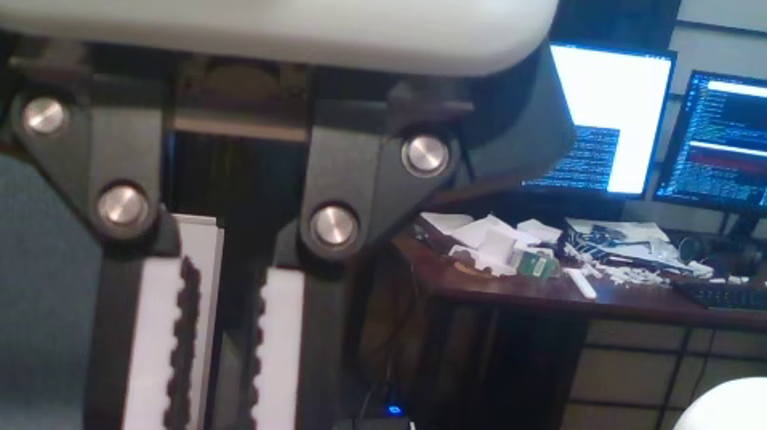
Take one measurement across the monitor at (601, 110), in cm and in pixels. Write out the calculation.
Real span ≈ 29.4 cm
Edge pixels: (585, 192), (613, 49)
Span in the image = √((613 − 585)² + (192 − 49)²) = 146 px
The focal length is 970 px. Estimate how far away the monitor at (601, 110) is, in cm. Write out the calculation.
Distance from the camera = focal length × real span / span in the image = 970 × 29.4 / 146 = 195.3 cm
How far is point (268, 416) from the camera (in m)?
0.138
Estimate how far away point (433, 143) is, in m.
0.151
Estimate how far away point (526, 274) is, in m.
1.762
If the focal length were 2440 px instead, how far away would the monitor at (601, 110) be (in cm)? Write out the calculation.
Distance from the camera = focal length × real span / span in the image = 2440 × 29.4 / 146 = 491.3 cm
